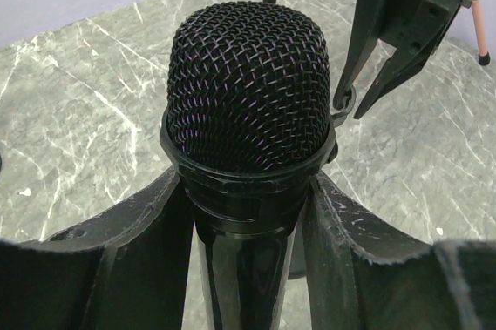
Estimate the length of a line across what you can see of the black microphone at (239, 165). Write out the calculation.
True span: about 4.0 cm
Endpoints: (174, 165), (322, 165)
Span in pixels = 322 - 174 = 148 px
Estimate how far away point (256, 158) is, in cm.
9.5
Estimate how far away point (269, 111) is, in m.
0.091
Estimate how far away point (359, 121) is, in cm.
58.0
